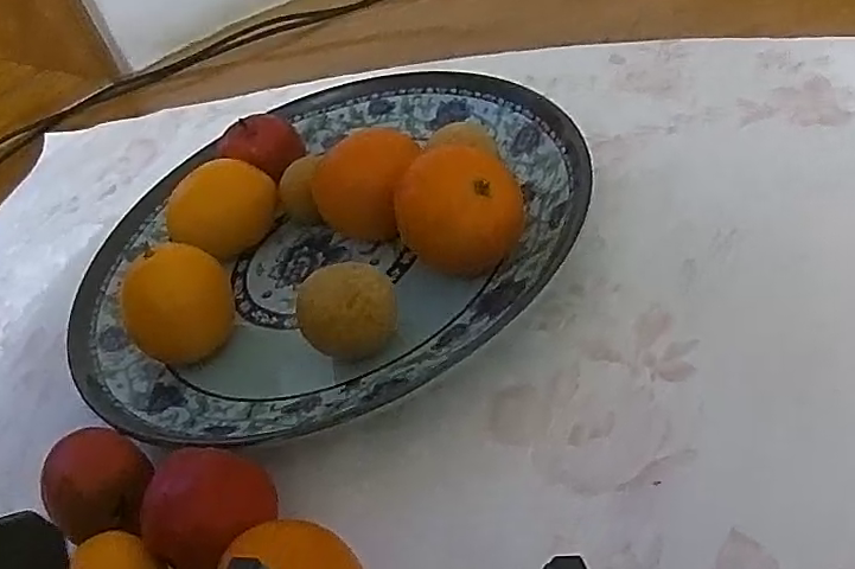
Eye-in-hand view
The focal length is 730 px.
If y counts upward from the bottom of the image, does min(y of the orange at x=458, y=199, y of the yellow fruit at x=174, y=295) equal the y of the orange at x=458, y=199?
no
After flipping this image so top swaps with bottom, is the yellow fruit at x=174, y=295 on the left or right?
left
